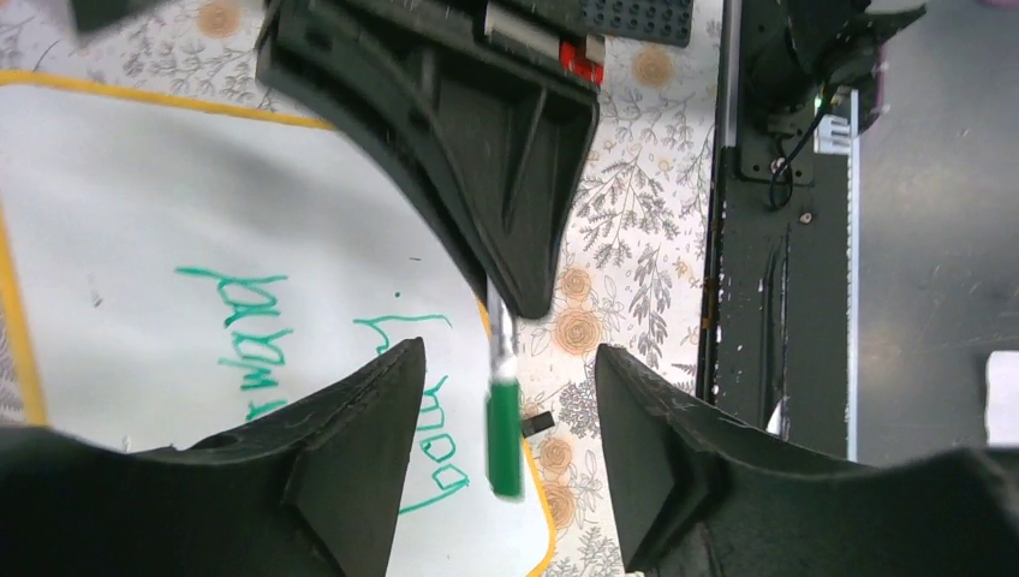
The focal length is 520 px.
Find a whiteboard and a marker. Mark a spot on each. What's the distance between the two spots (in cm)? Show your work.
Whiteboard: pixel (185, 213), depth ≈ 26.6 cm
Marker: pixel (504, 385), depth ≈ 18.2 cm
Difference in the image plane ≈ 18.3 cm
Depth difference = 26.6 - 18.2 = 8.4 cm
Distance = √(difference in the image plane² + depth difference²) = √(18.3² + 8.4²) = 20.1 cm
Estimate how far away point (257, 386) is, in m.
0.267
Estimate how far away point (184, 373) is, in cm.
24.3
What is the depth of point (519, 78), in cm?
16.2
